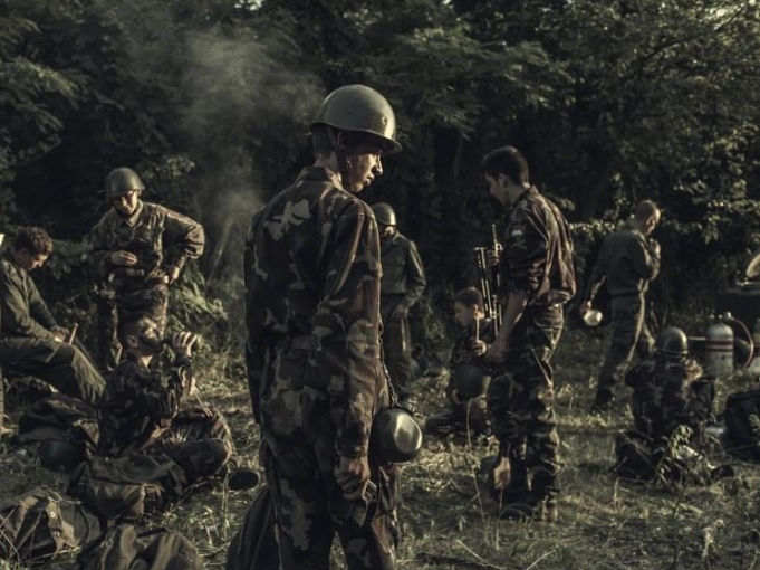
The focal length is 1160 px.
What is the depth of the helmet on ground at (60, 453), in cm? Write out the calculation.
Endpoints: (39, 453), (86, 459)
True span: about 26.6 cm
Span in pixels = sqrt((86 - 39)^2 + (459 - 453)^2) = 47 px
Distance from the camera = focal length * true span / span in pixels = 1160 * 26.6 / 47 = 656.5 cm
